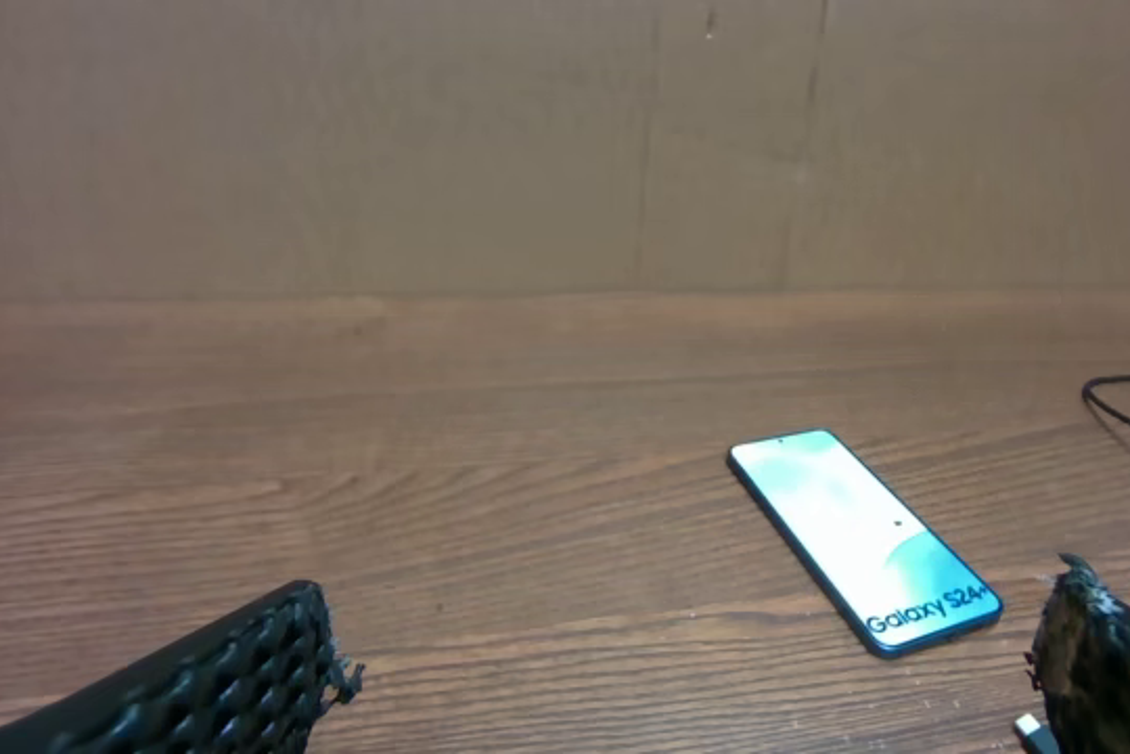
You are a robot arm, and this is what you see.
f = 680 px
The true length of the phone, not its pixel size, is 15.5 cm.
